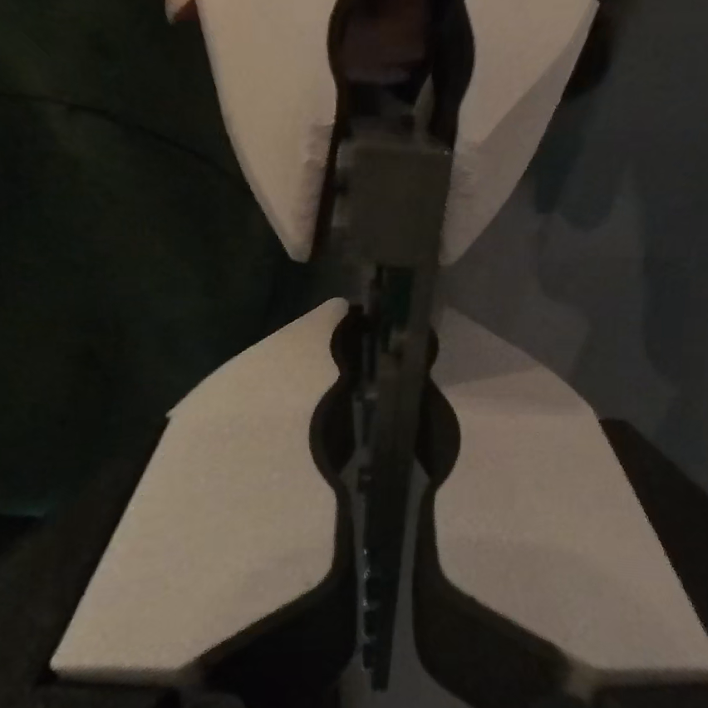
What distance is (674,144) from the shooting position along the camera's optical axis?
169mm

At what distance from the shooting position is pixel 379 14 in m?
0.169

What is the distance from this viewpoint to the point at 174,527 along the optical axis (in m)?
0.079

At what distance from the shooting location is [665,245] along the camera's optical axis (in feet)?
0.555

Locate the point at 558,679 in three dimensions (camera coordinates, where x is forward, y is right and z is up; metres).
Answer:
(0.063, 0.020, -0.031)

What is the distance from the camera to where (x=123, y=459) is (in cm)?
8.9

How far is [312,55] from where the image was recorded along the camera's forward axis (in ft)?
0.333

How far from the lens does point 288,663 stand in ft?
0.231

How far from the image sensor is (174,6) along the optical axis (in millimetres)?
131

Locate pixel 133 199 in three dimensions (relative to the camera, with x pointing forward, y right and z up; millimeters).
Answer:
(271, -87, 62)

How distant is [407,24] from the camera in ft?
0.559
